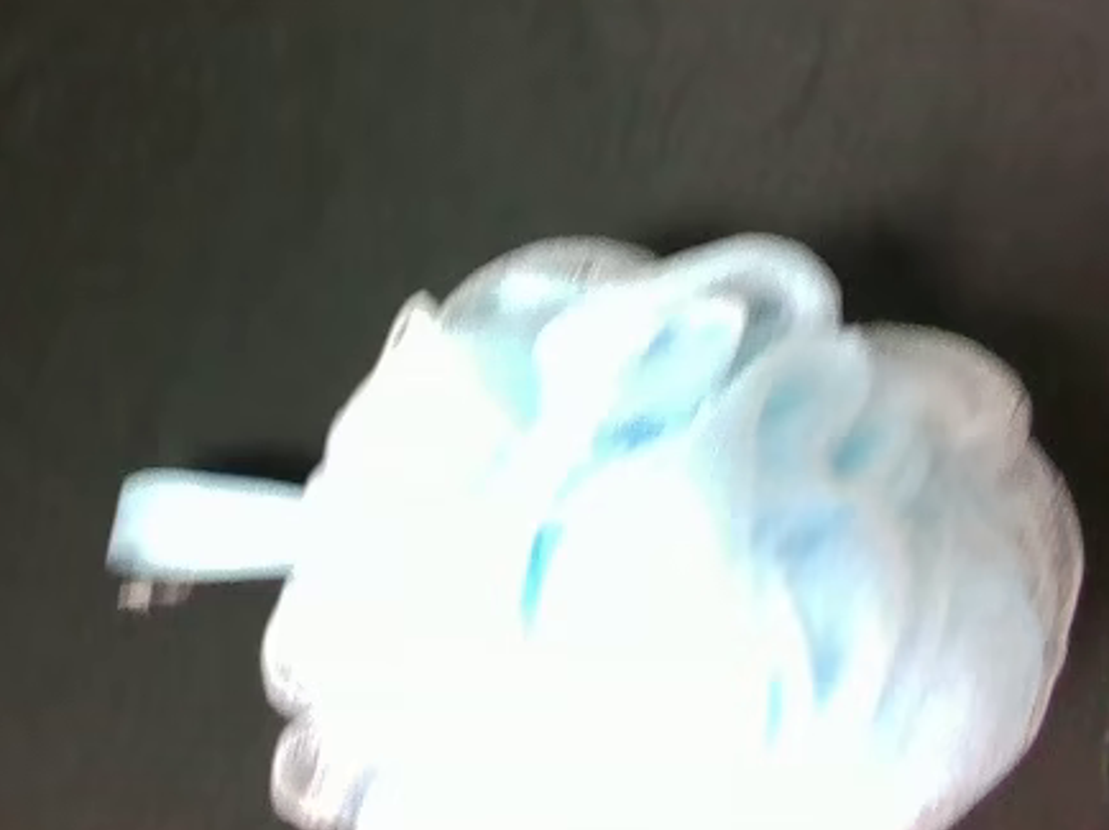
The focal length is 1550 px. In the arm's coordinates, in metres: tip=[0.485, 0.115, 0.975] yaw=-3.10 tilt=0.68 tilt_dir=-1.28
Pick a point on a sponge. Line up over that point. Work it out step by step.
Sponge: pixel (688, 570)
Going straight down, the gripper lands at: (602, 706)
Offset right in the image ≈ 0.015 m
Offset up in the image ≈ 0.021 m
Image right, in the arm's axes = (cos(yaw), sin(yaw)) = (cos(-3.10), sin(-3.10)) = (-0.999, -0.042)
Image up, in the arm's axes = (-sin(yaw), cos(yaw)) = (0.042, -0.999)
Move = offset right * image right + offset up * image up = 0.015 * (-0.999, -0.042) + 0.021 * (0.042, -0.999) = (-0.014, -0.022) m
New position = tip + move = (0.485, 0.115) + (-0.014, -0.022) = (0.471, 0.093) m
Distance to move = sqrt((-0.014)^2 + (-0.022)^2) = 0.026 m
Lined up before moving (within 0.02 m)? 0.026 >= 0.02, so no
